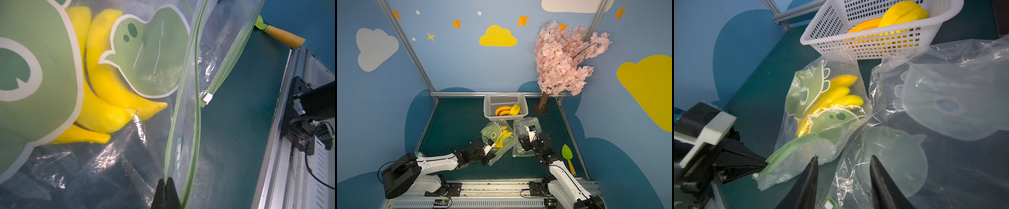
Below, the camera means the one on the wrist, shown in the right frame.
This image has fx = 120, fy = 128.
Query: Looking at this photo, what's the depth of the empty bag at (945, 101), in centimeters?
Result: 21 cm.
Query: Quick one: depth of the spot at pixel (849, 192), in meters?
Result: 0.20 m.
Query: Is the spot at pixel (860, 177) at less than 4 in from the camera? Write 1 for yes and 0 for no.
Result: 0
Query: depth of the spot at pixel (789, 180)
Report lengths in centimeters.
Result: 25 cm.
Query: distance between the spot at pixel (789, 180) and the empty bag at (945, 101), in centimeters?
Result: 34 cm.
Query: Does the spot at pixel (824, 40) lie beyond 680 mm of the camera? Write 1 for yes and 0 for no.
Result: 0
